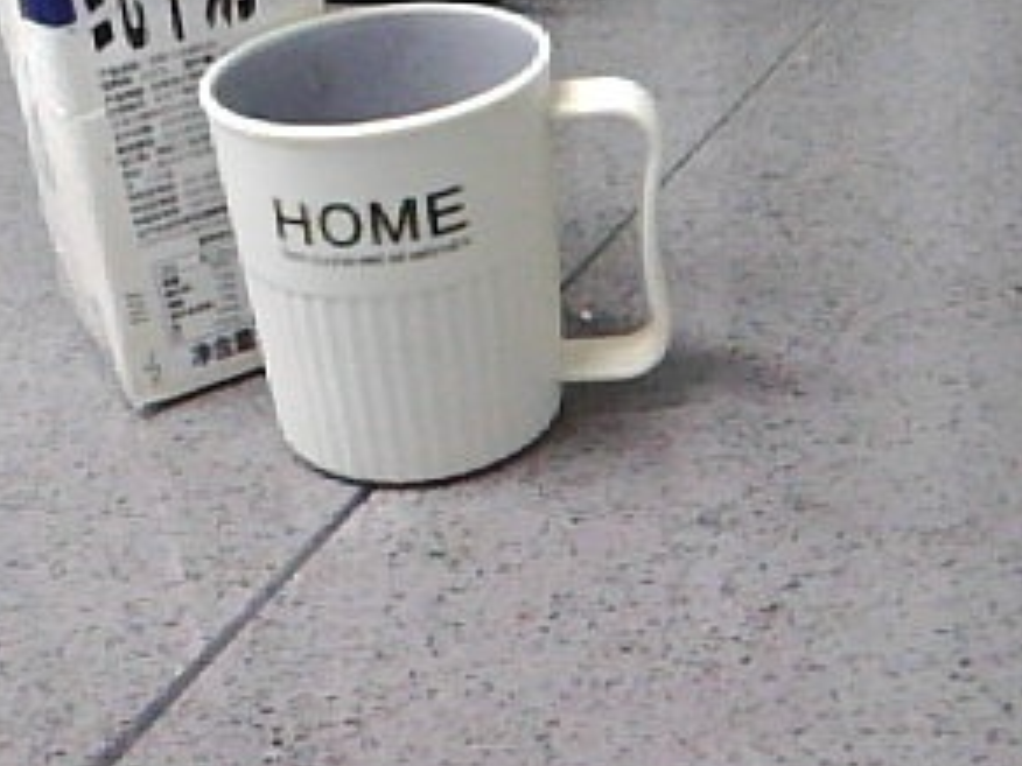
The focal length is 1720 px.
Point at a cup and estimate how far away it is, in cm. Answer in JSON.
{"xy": [383, 131], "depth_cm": 36.5}
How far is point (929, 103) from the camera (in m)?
0.575
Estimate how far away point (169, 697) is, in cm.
37.3
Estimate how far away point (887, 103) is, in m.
0.580
